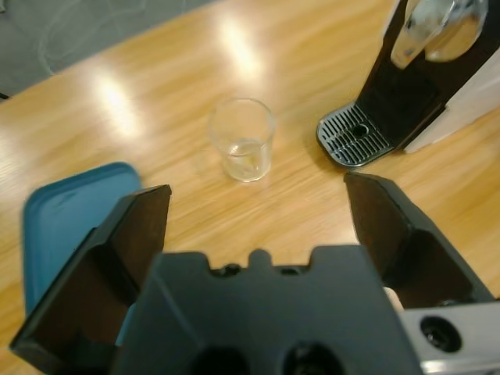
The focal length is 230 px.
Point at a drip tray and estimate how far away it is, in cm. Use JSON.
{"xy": [349, 136], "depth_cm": 30.0}
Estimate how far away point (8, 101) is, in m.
0.386
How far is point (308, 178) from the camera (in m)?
0.312
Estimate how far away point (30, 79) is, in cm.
141.0
